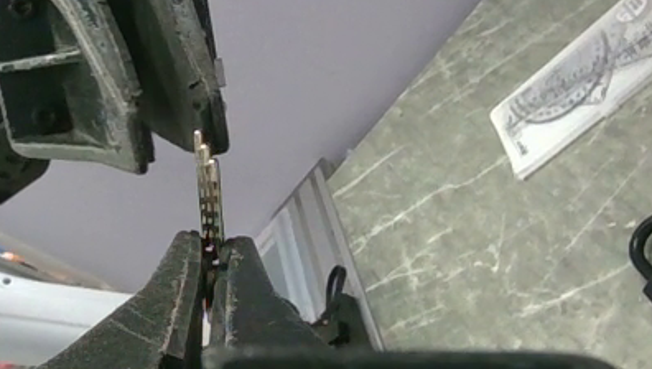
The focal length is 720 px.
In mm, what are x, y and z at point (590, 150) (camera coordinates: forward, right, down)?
(524, 184, -24)

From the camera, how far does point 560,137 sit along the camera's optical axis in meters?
0.547

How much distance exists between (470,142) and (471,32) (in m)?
0.129

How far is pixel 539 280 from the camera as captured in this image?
20.07 inches

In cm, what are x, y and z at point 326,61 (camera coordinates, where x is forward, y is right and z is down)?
(74.1, -0.1, -12.7)

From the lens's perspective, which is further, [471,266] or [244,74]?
[244,74]

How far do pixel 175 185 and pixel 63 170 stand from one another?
0.124 m

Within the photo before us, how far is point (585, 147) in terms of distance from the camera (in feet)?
1.733

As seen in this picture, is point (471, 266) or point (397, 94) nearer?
point (471, 266)

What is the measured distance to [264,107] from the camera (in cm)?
76.0

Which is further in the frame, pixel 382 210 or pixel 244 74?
pixel 244 74

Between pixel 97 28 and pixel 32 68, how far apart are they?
0.046 meters

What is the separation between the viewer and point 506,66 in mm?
636

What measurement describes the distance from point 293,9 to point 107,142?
565 millimetres

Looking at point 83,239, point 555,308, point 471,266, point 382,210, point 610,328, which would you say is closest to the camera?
point 610,328

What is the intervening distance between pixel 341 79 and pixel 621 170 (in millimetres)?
333

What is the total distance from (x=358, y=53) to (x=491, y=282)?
300 millimetres

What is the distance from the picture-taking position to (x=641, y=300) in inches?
17.48

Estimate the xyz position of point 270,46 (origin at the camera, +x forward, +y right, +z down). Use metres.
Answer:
(0.722, -0.058, -0.140)

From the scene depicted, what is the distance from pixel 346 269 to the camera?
2.276 ft

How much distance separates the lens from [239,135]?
0.777 m

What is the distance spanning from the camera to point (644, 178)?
478mm

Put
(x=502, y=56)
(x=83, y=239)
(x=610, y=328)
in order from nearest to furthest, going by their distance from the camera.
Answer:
(x=610, y=328) < (x=502, y=56) < (x=83, y=239)
